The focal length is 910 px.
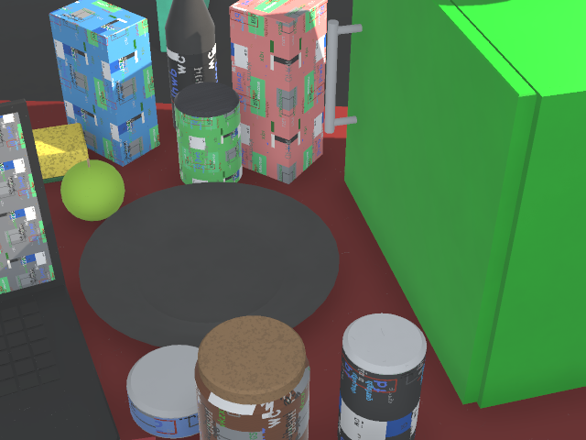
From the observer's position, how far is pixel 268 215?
101.7cm

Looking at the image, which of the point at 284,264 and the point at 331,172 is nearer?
the point at 284,264

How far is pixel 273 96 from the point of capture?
1.024 meters

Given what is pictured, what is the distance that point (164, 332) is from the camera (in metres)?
0.871

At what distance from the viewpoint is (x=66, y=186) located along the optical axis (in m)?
0.994

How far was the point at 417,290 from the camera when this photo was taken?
2.923 feet

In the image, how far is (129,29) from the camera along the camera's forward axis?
102.9cm

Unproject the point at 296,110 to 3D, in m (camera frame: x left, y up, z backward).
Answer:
(-0.004, 0.124, -1.036)

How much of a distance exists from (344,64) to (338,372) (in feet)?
7.137

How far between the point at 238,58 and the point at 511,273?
443mm

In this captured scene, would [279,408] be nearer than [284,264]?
Yes

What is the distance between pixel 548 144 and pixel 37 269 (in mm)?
516

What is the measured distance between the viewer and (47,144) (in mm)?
1081

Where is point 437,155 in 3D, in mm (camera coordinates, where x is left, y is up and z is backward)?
(-124, 55, -785)

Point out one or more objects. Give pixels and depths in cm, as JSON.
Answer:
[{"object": "can", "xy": [165, 391], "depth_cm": 78.5}, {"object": "plate", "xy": [207, 261], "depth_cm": 96.8}]

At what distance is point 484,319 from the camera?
29.68 inches

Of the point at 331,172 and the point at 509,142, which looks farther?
the point at 331,172

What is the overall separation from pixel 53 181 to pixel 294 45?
33.5cm
